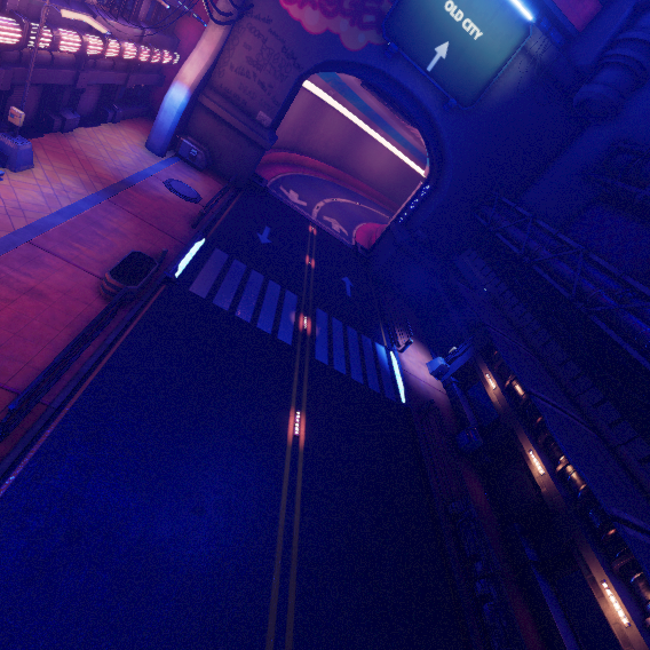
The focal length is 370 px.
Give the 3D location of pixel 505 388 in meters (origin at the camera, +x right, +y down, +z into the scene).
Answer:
(9.61, 3.34, 19.63)

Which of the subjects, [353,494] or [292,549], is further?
[353,494]

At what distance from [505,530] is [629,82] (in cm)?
2452

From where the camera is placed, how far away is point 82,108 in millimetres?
19115

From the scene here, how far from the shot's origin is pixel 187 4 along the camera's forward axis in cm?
2182

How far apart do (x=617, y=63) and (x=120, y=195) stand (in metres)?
27.3

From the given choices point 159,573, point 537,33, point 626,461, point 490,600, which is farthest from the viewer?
point 537,33

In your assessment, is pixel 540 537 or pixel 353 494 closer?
pixel 353 494

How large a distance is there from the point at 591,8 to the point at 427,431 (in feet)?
93.5

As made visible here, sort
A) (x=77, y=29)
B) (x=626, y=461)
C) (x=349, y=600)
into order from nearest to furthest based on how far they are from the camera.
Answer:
(x=349, y=600) < (x=626, y=461) < (x=77, y=29)

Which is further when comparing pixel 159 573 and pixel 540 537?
pixel 540 537

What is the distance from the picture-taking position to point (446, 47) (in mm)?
21604

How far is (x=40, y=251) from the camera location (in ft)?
38.2

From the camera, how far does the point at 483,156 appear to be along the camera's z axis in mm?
25645

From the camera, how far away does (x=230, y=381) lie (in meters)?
12.9

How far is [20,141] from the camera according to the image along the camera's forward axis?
43.4ft

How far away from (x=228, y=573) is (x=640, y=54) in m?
30.0

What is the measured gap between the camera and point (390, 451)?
1558cm

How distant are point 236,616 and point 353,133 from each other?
54.1 meters

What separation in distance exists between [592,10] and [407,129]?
30939 mm

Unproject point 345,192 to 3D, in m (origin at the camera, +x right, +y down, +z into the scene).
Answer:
(2.86, -18.92, 51.44)

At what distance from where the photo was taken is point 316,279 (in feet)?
77.5

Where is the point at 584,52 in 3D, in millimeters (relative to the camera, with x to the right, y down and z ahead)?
(15985, -16861, 21875)
